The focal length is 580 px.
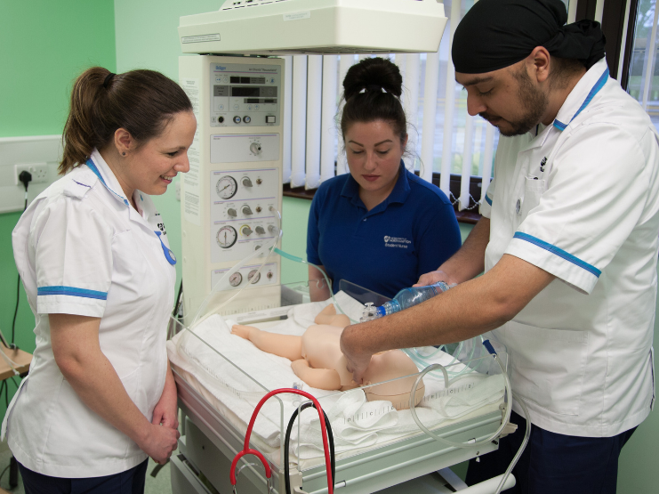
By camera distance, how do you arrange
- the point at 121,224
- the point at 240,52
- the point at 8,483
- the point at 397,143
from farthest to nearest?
the point at 8,483
the point at 397,143
the point at 240,52
the point at 121,224

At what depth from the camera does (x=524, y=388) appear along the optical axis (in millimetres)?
1353

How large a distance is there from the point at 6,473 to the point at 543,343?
243 cm

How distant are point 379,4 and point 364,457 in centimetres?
84

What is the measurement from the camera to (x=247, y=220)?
1.76 meters

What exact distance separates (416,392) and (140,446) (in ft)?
2.04

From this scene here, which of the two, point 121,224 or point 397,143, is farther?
point 397,143

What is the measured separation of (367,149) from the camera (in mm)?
1794

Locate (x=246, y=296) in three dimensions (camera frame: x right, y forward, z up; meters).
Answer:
(-0.26, 1.81, -0.15)

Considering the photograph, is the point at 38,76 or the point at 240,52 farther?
the point at 38,76

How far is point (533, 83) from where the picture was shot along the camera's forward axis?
1217mm

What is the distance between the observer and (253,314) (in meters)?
1.75

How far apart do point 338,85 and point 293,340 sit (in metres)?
1.55

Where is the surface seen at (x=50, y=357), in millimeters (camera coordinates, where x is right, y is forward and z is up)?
(-589, 1229, -233)

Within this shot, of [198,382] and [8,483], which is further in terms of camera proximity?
[8,483]

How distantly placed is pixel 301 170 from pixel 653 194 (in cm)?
198

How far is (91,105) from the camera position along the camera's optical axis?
1221mm

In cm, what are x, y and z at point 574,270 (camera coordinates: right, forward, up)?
(45, 106, -4)

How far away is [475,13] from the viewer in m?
1.22

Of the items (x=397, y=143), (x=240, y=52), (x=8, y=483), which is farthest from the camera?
(x=8, y=483)

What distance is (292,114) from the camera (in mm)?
2941

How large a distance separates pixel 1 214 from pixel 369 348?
6.96ft

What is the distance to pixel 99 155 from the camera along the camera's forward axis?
4.06 ft
